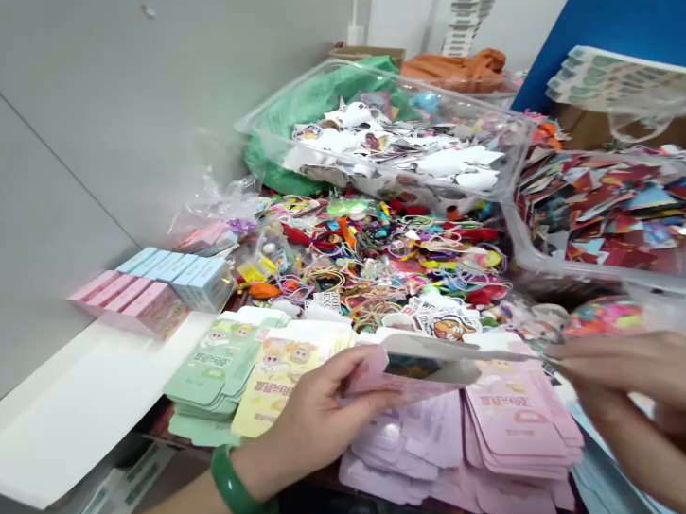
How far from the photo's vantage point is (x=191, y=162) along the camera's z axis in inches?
42.04

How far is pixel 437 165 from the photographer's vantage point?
497 millimetres

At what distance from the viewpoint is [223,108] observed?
1144 millimetres

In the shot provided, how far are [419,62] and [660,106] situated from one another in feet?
3.357

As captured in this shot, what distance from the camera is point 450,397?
0.313m

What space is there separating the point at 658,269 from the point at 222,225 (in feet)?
2.045

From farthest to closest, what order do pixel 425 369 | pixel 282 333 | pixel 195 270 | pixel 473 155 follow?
pixel 473 155 → pixel 195 270 → pixel 282 333 → pixel 425 369

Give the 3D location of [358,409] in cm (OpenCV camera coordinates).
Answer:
(1.0, 14.6, 22.3)

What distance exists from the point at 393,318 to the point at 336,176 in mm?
341

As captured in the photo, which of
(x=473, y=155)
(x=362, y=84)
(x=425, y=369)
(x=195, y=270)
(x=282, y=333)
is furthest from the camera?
(x=362, y=84)

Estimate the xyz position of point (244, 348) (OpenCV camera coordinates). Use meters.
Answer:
(-0.117, 0.142, 0.345)

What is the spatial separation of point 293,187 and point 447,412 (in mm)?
558

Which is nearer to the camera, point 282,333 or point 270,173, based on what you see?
point 282,333

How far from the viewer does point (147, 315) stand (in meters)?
0.351

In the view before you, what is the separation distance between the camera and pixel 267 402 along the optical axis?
301 mm

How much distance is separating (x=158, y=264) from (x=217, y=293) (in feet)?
0.325

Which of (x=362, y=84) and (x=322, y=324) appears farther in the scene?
(x=362, y=84)

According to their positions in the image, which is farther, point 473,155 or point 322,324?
point 473,155

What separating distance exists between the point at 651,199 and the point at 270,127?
612mm

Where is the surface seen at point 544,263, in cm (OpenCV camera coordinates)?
(25.4, 0.9, 40.1)

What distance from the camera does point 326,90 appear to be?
0.590m

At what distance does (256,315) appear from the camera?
386 millimetres

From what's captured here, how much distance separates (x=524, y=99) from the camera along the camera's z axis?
1028 mm
